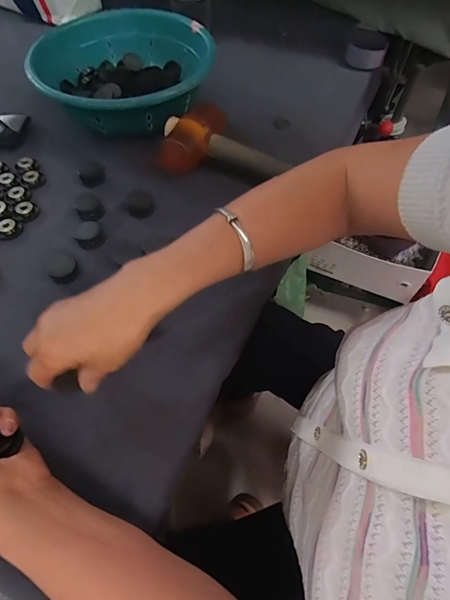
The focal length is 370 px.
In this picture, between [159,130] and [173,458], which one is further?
[159,130]

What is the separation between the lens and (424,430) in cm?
20.1

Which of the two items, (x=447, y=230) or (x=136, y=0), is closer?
(x=447, y=230)

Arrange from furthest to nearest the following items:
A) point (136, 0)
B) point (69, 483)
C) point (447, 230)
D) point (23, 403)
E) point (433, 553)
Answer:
point (136, 0)
point (23, 403)
point (69, 483)
point (447, 230)
point (433, 553)

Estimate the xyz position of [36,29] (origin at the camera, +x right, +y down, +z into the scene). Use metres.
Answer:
(-0.383, -0.548, 0.762)

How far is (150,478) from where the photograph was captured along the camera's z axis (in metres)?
0.319

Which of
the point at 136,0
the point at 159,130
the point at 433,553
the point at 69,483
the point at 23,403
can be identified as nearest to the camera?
the point at 433,553

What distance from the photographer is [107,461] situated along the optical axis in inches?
12.65

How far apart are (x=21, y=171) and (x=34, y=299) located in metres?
0.230

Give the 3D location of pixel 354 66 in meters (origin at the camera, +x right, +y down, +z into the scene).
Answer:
(0.232, -0.420, 0.691)

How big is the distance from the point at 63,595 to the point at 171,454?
0.413ft

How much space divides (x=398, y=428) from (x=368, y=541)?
70mm

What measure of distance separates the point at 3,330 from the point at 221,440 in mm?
540

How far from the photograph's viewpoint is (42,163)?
543 mm

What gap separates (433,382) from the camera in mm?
202

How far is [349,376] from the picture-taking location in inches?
10.95

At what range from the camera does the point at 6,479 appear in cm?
26.0

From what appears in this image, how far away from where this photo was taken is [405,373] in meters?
0.226

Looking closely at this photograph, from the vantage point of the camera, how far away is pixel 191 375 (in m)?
0.370

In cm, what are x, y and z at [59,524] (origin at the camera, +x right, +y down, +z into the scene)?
(-11.8, 16.1, 25.5)

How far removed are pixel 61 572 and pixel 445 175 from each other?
35.8 cm

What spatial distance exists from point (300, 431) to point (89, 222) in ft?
1.147

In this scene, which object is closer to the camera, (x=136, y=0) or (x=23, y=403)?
(x=23, y=403)
